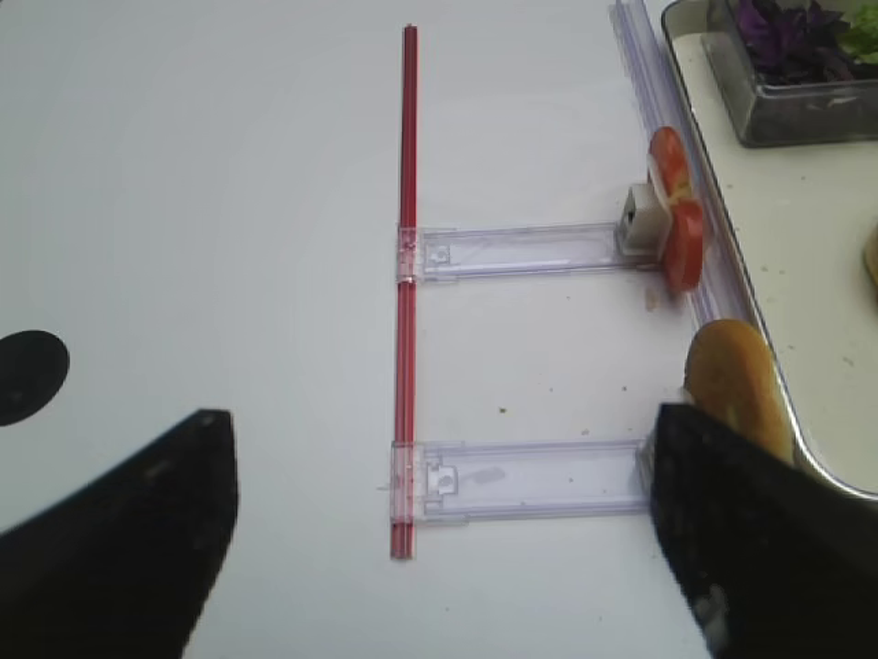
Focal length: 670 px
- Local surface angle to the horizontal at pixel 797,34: 11°
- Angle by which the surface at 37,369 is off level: 0°
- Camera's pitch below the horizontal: 59°
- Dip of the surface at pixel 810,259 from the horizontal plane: 0°
